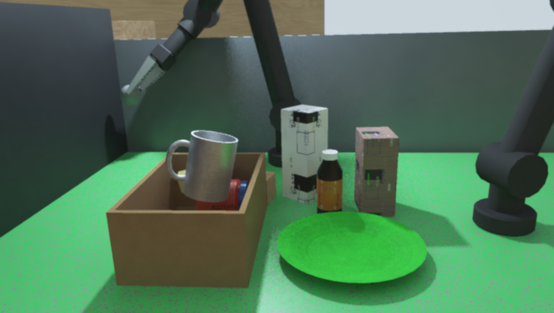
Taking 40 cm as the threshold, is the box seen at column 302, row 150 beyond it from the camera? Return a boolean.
true

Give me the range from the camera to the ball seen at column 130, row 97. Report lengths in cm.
The depth of the ball seen at column 130, row 97 is 120.3 cm.

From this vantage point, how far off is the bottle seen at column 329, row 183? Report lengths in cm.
The bottle seen at column 329, row 183 sits 85.2 cm from the camera.

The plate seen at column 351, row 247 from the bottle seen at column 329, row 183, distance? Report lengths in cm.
The vector from the plate seen at column 351, row 247 to the bottle seen at column 329, row 183 has a length of 14.8 cm.

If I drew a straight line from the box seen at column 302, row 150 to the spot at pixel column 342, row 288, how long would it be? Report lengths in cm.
The real-world distance between the box seen at column 302, row 150 and the spot at pixel column 342, row 288 is approximately 34.2 cm.

